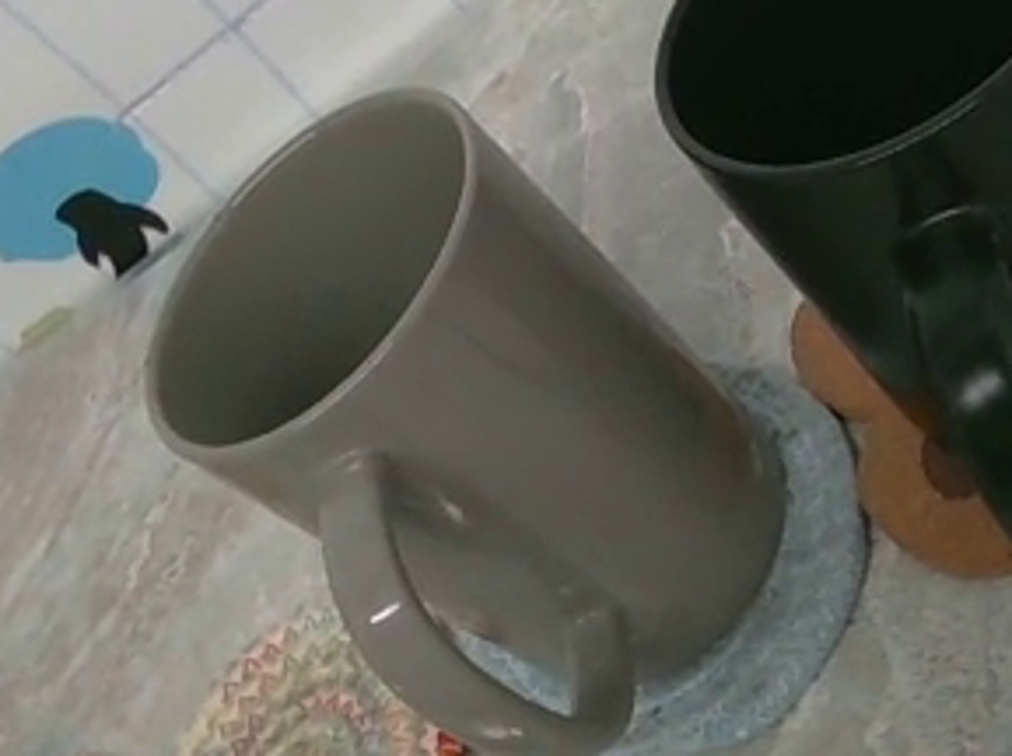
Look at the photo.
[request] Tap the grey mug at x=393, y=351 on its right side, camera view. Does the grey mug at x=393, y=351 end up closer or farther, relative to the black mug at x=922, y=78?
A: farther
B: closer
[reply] A
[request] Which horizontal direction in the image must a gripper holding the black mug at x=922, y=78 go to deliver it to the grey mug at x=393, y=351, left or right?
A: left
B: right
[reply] A
